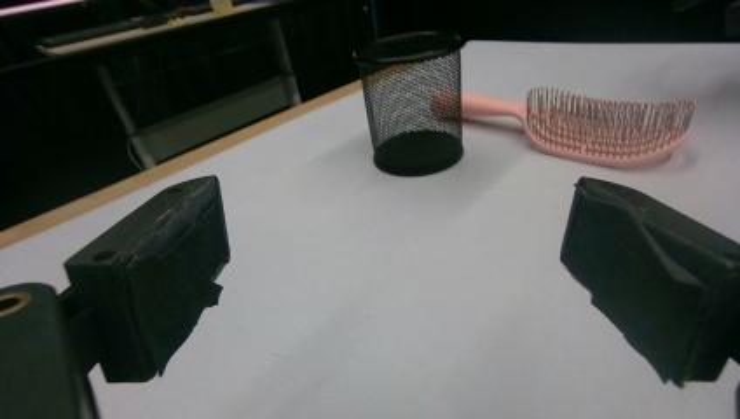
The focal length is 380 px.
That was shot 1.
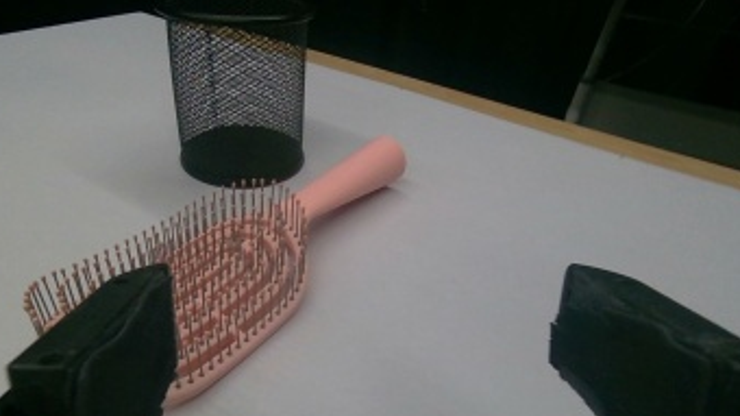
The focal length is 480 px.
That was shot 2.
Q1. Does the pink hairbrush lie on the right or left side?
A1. left

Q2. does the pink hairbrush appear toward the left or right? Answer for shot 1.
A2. right

